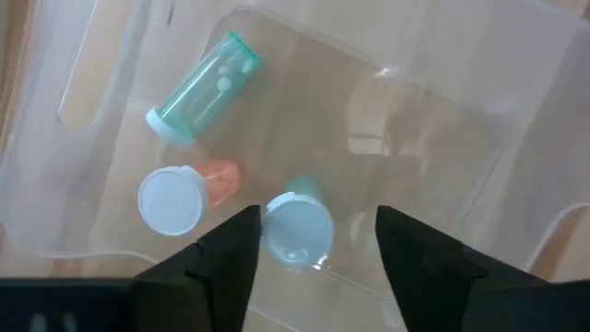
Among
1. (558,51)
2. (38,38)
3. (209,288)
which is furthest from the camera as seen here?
(38,38)

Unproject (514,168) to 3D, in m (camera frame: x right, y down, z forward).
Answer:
(0.121, 0.000, 0.163)

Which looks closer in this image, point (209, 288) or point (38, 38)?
point (209, 288)

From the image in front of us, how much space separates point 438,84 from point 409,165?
47mm

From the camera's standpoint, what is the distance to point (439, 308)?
6.9cm

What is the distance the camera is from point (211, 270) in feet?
0.200

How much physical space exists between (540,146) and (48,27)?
29.1 cm

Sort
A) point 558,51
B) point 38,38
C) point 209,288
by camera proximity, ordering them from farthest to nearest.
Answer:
point 38,38, point 558,51, point 209,288

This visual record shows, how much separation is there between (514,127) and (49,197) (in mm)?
281

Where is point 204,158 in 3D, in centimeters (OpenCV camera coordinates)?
(-5.5, -0.6, 17.7)

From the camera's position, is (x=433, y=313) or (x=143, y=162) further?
(x=143, y=162)

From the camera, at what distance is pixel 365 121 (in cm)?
16.7

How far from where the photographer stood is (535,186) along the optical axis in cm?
16.4

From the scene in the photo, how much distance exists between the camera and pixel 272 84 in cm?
16.9

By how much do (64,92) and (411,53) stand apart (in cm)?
20.5

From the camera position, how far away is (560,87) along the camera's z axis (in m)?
0.157

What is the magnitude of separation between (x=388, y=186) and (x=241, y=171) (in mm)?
85

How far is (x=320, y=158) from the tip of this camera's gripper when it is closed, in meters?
0.067

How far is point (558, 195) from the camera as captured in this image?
0.536ft

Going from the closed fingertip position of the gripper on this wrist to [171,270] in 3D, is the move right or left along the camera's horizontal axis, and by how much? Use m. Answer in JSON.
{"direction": "left", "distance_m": 0.036}

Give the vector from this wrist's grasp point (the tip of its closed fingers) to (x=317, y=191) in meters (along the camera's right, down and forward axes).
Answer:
(0.002, -0.006, 0.064)

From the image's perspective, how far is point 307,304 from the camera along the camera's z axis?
0.182 metres

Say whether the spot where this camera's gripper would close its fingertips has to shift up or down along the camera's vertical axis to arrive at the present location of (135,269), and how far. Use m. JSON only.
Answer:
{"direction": "down", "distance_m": 0.046}

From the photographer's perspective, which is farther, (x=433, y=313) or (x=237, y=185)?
(x=237, y=185)

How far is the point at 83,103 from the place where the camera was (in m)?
0.180

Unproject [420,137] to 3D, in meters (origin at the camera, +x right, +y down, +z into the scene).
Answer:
(0.069, -0.017, 0.166)

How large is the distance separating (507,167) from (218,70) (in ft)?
0.547
